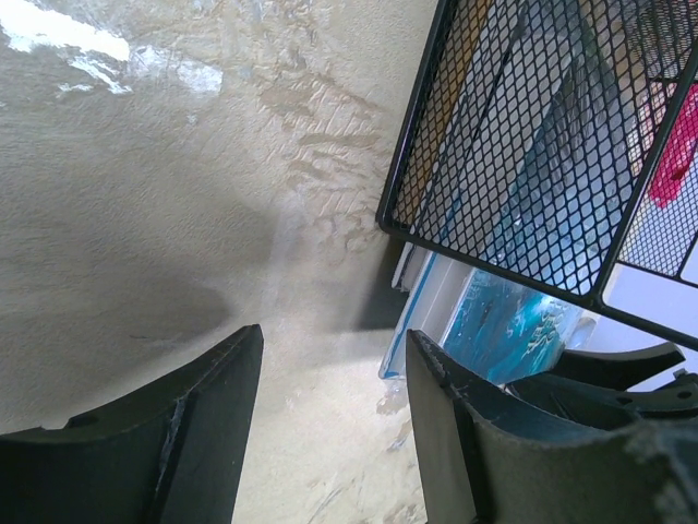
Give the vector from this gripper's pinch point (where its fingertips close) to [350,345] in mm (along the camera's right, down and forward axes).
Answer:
(5, 16, 68)

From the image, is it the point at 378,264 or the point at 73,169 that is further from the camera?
the point at 378,264

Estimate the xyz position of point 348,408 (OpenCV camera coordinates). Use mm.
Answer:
(-4, 80, 237)

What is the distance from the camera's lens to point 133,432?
0.206ft

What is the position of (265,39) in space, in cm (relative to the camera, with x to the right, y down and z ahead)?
(-2.7, -6.8, 12.7)

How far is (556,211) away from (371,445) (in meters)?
0.194

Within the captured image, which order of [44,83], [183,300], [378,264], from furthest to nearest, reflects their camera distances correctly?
[378,264], [183,300], [44,83]

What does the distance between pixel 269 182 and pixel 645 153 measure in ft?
0.393

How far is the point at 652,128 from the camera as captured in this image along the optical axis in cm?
12.7

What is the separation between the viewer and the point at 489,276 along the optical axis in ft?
0.613

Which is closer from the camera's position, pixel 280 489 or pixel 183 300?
pixel 183 300

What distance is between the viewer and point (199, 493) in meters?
0.088

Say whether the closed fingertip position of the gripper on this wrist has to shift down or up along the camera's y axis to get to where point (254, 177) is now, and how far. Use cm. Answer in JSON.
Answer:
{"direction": "up", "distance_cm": 5.4}

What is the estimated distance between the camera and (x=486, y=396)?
0.282ft

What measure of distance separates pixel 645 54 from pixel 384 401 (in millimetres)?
214

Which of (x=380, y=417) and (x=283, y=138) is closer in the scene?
(x=283, y=138)

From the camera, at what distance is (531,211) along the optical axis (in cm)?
15.4

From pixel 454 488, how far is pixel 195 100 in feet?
0.380

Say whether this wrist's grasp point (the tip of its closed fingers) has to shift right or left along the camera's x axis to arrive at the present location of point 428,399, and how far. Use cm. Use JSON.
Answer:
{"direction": "right", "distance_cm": 2.6}

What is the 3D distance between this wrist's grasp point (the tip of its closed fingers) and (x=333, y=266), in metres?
0.044

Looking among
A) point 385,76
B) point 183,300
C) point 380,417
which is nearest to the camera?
point 183,300

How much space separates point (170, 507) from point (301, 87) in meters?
0.123

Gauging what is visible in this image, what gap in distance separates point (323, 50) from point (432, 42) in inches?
2.26

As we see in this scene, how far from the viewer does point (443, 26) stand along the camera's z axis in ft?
0.572

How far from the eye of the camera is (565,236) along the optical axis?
147 millimetres

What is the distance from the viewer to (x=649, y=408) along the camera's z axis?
261mm

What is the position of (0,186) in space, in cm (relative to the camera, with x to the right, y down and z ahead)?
(-8.1, -1.8, 9.6)
